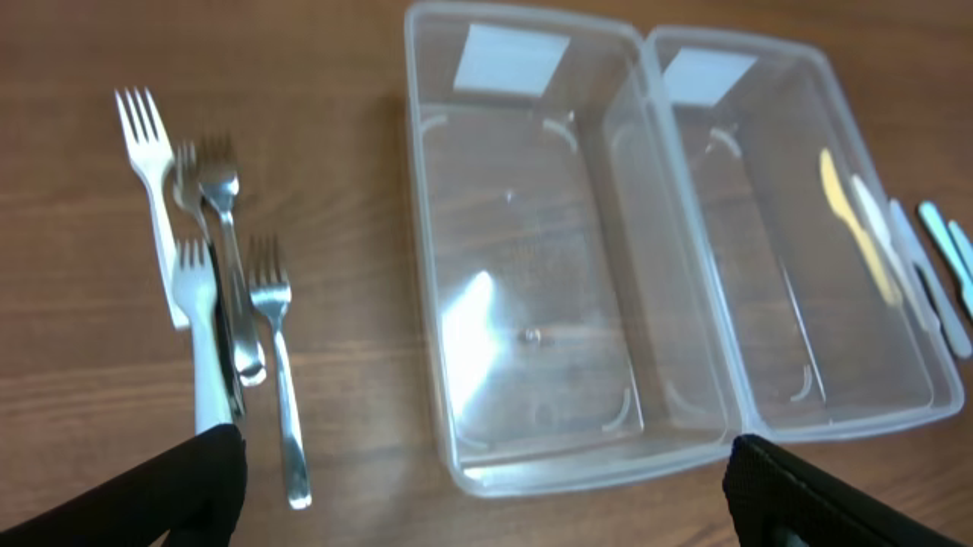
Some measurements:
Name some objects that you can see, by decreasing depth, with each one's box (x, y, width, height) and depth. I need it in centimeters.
clear plastic bin: [406, 3, 556, 492], 42.6 cm
yellow plastic knife: [819, 149, 83, 156], 42.6 cm
white plastic knife: [851, 175, 89, 156], 39.0 cm
silver metal fork: [193, 137, 73, 249], 34.9 cm
white plastic fork: [116, 88, 73, 242], 34.7 cm
silver metal fork: [173, 141, 72, 277], 34.3 cm
silver metal fork: [249, 237, 63, 272], 33.3 cm
white plastic fork: [172, 240, 61, 193], 32.0 cm

